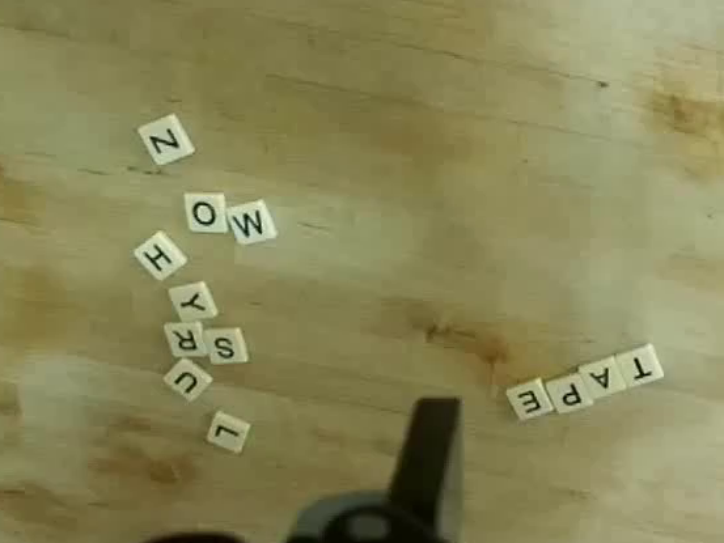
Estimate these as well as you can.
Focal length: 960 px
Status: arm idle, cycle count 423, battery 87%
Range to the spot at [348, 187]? It's roughly 44.5 cm from the lens.
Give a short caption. Letter tiles scattered on wood
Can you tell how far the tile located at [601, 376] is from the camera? Approximately 44.8 cm.
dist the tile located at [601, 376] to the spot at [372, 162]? Best guess: 14.7 cm.
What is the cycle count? The cycle count is 423.
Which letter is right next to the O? The W tile is right next to the O tile.
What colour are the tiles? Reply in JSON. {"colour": "white"}
